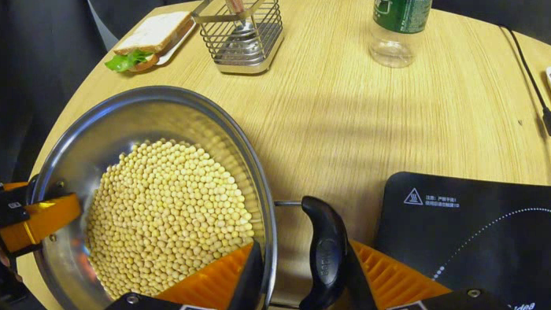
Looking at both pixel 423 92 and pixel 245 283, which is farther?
pixel 423 92

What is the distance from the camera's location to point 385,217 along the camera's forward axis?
148 millimetres

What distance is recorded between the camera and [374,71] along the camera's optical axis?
255mm

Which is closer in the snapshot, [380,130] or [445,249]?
[445,249]

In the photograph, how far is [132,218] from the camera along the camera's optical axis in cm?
19.0

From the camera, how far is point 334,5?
0.34 meters

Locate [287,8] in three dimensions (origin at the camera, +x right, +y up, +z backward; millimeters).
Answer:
(15, 277, -356)

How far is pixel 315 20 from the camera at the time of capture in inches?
12.79

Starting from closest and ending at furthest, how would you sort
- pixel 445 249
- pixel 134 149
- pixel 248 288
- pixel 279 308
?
pixel 248 288
pixel 445 249
pixel 279 308
pixel 134 149

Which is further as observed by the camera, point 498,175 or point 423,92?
point 423,92

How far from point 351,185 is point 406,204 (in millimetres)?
57

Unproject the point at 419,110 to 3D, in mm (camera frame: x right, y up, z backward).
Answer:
(144, 49, -220)

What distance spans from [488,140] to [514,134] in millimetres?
44

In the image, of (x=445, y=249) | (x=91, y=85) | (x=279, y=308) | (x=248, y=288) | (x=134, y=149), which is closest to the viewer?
(x=248, y=288)

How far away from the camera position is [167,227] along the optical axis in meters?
0.18

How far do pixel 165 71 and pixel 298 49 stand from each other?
18.6 cm

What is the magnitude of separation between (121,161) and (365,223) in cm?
22.9

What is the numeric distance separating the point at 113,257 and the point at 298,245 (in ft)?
0.54

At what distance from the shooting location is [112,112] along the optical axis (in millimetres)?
189

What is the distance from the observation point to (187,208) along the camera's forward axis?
190 millimetres

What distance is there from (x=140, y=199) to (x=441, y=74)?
1.149 ft

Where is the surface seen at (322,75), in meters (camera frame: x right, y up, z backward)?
(0.051, 0.101, -0.265)

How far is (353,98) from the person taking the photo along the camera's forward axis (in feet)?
0.79
